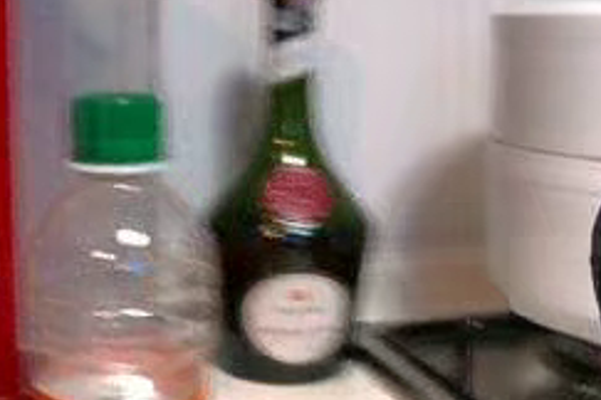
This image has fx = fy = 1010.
(1) left or right: which way does the green cap seen at (112, 129) go to reach the bottle seen at (288, 228)?
Solution: right
(2) To head to the bottle seen at (288, 228), should the green cap seen at (112, 129) move down or up in the image?
Solution: down
(3) Is the green cap seen at (112, 129) more than 10 mm wide from edge to edge? Write 1 for yes and 0 for no.
Solution: 1
(4) Relative to the camera, is the bottle seen at (288, 228) closer or farther than the green cap seen at (112, 129)?
Solution: farther
